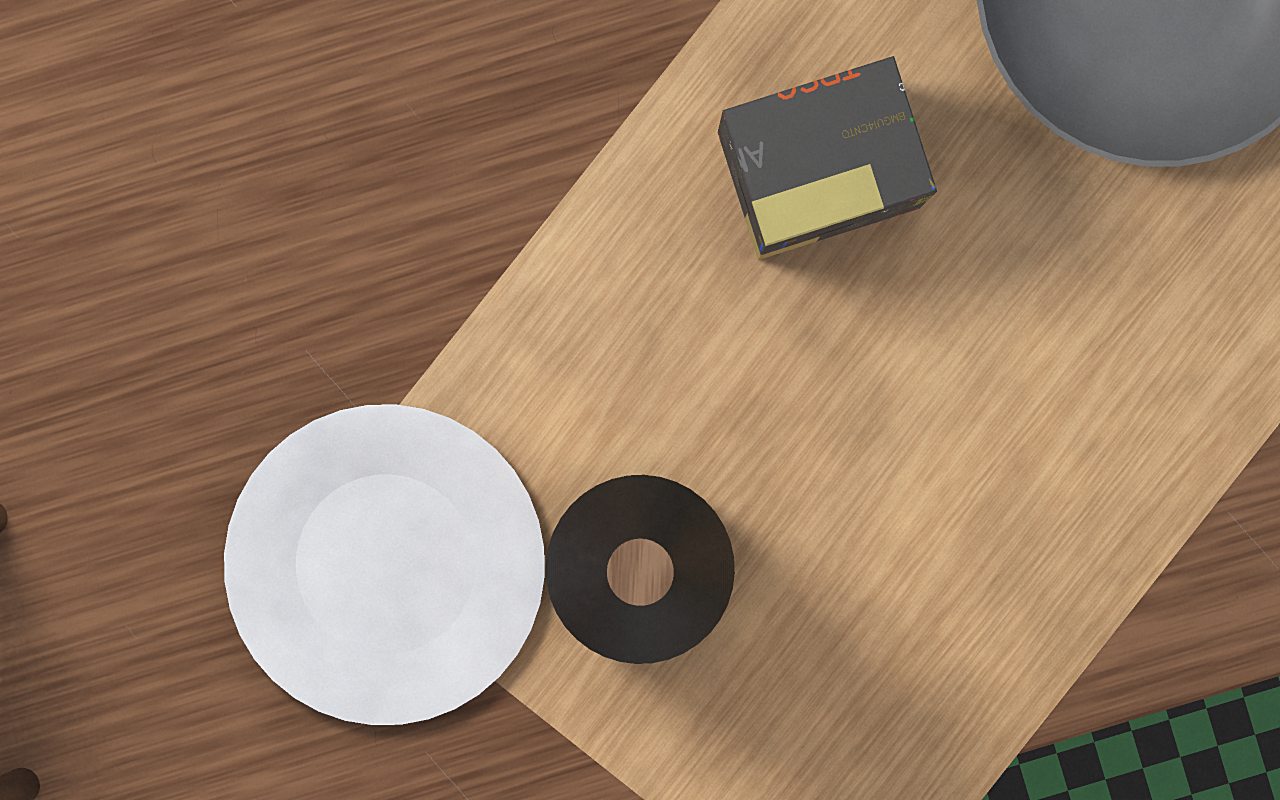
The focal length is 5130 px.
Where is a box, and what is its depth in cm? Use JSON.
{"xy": [826, 157], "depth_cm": 245.8}
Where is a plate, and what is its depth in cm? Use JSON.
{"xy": [384, 564], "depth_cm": 261.1}
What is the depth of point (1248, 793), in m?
3.53
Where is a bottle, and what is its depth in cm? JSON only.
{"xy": [640, 569], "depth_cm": 230.4}
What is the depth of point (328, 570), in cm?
261.1
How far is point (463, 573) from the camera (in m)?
2.61
